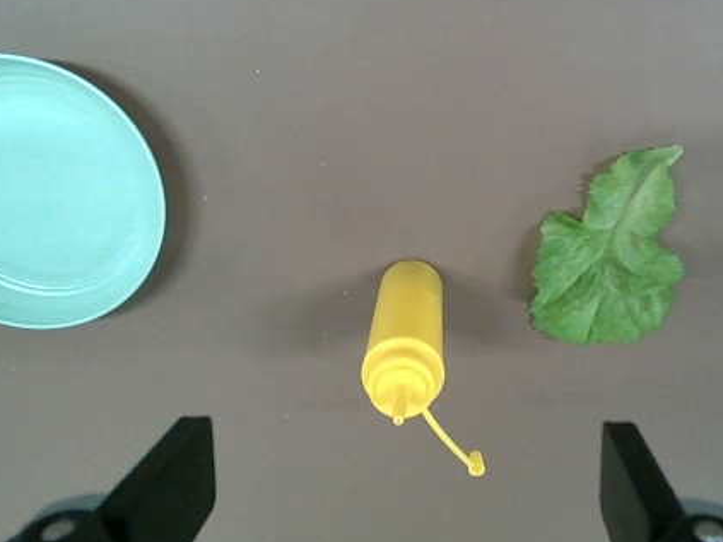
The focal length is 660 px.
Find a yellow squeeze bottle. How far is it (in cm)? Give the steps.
Location: (402, 365)
Edges: (365, 386), (443, 368)
Apparent size = √((443 - 365)² + (386 - 368)²) = 80 px
Actual size ≈ 4.5 cm
Depth = focal length × actual size / apparent size = 660 × 4.5 / 80 = 37.1 cm
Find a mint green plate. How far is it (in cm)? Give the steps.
Location: (33, 180)
Edges: (35, 60), (35, 327)
Apparent size = 327 - 60 = 267 px
Actual size ≈ 19.5 cm
Depth = focal length × actual size / apparent size = 660 × 19.5 / 267 = 48.2 cm
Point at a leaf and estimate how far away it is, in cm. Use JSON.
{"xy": [607, 277], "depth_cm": 50.2}
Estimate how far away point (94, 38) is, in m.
0.46
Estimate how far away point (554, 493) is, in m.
0.57
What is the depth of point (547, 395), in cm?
54.0
